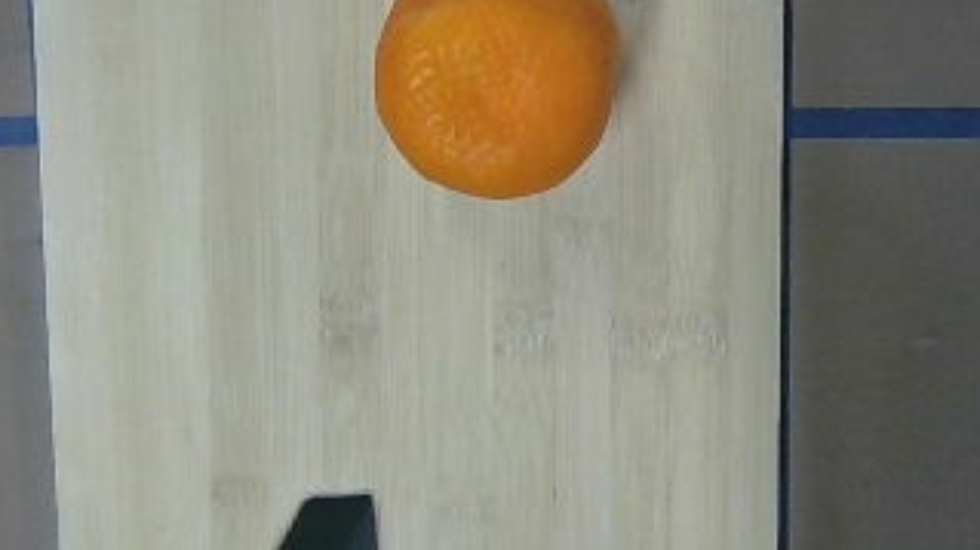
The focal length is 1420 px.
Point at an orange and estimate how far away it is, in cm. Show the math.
Position in the image: (502, 41)
Opposite edges: (376, 75), (615, 75)
Apparent size = 615 - 376 = 239 px
Real size ≈ 6.6 cm
Distance = focal length * real size / apparent size = 1420 * 6.6 / 239 = 39.2 cm
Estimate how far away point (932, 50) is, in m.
0.463
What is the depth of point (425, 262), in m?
0.464
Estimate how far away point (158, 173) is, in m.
0.463
